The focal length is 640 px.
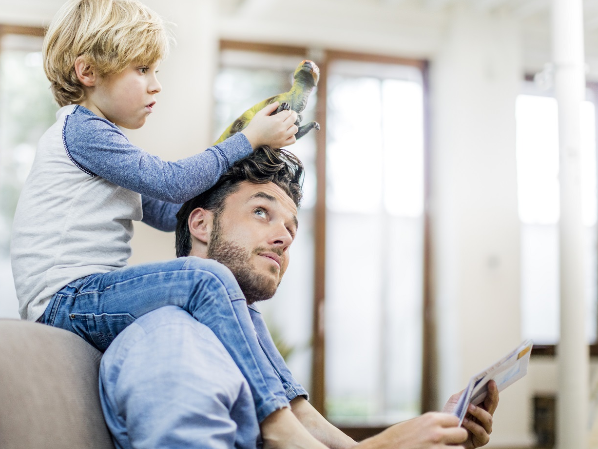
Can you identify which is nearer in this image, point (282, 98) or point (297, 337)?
point (282, 98)

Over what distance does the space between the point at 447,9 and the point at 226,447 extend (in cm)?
502

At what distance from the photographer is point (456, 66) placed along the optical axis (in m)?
5.23

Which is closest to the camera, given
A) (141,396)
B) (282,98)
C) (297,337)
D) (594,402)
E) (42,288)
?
(141,396)

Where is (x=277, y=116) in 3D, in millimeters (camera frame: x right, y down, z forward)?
(-51, -253, 1507)

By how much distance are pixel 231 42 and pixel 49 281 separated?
4.02 meters

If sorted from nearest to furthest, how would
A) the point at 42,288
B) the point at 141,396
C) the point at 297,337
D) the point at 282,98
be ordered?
the point at 141,396 < the point at 42,288 < the point at 282,98 < the point at 297,337

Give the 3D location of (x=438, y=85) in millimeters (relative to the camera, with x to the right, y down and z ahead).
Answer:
(1152, -1144, 5362)

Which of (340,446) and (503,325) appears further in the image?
(503,325)

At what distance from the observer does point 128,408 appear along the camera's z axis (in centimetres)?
101

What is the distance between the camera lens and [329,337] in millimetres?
5091

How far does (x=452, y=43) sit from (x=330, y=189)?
1537 mm

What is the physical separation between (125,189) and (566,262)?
2212 mm

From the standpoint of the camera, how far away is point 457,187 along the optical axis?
516cm

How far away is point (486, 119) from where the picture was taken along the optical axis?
528 cm

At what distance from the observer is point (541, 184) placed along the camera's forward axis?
221 inches

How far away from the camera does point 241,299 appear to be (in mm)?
1213

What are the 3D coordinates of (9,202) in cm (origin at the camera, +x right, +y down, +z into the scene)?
(-207, -15, 451)

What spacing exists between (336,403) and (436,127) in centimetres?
239

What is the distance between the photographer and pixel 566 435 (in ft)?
9.58

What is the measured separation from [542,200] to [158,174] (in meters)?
4.83

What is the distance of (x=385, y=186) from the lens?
539 centimetres

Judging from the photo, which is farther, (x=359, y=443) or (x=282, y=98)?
(x=282, y=98)
